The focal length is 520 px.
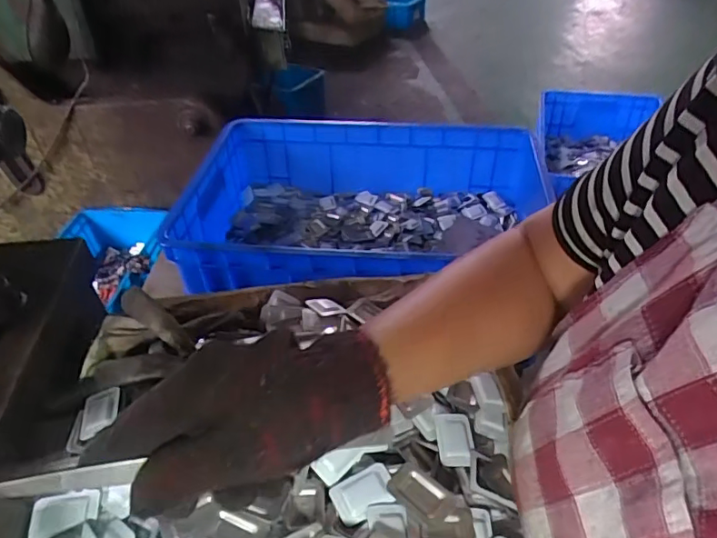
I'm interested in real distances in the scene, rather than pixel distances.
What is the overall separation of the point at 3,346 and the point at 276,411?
24.5cm

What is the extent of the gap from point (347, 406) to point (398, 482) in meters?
0.09

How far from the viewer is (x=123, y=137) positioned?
1.41m

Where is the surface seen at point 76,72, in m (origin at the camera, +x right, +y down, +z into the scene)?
(-0.695, -0.485, 1.284)

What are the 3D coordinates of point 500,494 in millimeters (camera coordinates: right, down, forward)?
(93, 149, 342)

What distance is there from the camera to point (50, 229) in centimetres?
160.5

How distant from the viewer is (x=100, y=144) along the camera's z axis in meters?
1.42

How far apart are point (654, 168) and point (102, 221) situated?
5.293 feet

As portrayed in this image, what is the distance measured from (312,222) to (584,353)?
60.0cm

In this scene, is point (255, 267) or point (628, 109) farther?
point (628, 109)

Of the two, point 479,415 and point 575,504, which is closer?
point 575,504

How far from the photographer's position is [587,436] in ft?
0.81

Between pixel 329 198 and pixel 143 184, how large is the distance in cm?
91.1

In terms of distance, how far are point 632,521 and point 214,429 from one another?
0.646 ft

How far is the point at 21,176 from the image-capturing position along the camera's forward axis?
142.4 centimetres

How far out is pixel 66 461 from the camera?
35.1 cm

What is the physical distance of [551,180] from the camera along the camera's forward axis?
119.6 cm

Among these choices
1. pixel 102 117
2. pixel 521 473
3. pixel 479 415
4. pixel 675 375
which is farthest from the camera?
pixel 102 117

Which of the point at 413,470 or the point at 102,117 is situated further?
the point at 102,117

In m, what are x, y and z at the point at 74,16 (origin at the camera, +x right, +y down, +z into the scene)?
(-0.642, -0.571, 1.179)

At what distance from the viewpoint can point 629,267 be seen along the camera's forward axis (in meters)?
0.27

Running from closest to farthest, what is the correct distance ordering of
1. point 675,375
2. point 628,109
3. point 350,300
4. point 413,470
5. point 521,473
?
point 675,375
point 521,473
point 413,470
point 350,300
point 628,109

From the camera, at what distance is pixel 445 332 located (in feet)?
1.13
